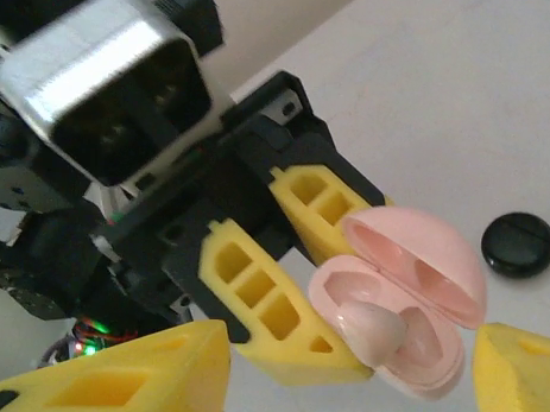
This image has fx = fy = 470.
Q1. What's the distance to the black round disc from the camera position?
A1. The camera is 317mm from the black round disc.

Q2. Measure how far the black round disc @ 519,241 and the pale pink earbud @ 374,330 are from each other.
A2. It comes to 235mm.

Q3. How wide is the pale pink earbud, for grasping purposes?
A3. It's about 17mm across.

